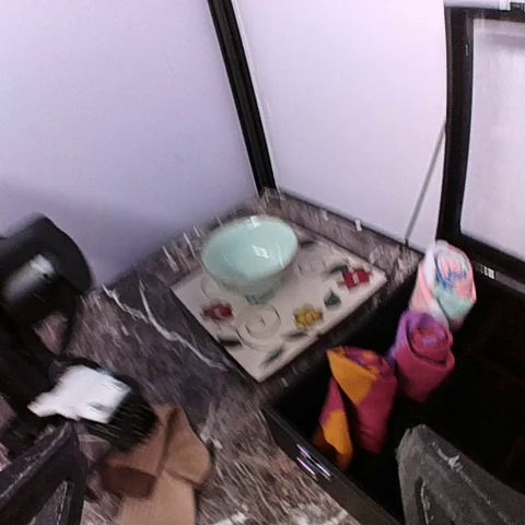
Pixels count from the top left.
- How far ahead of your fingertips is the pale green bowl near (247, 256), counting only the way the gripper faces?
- 37.5 centimetres
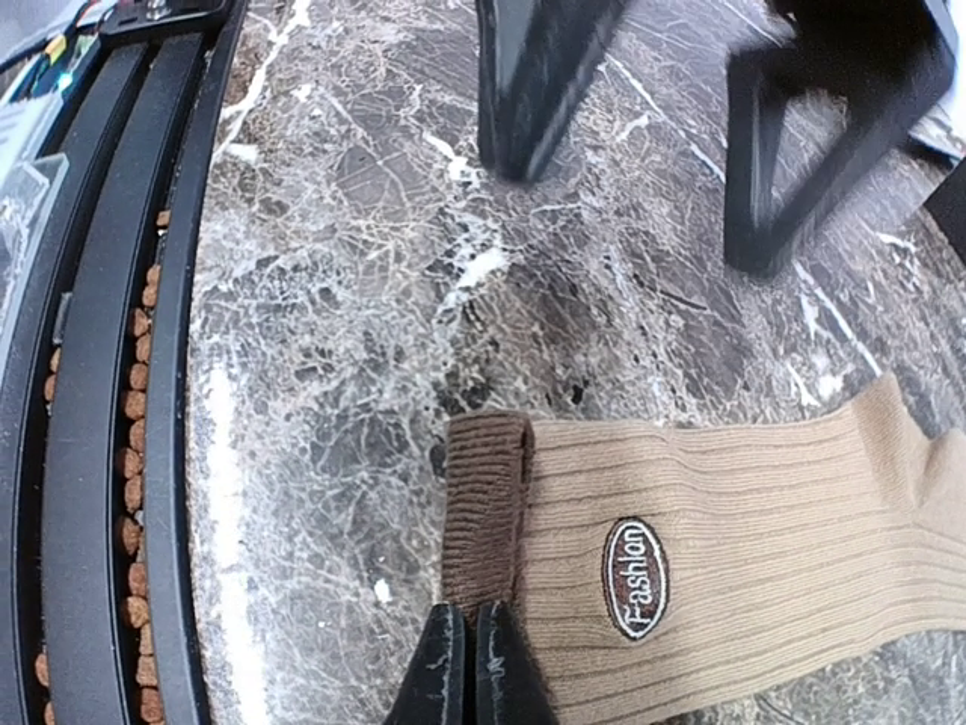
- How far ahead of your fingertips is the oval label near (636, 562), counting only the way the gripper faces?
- 1.6 centimetres
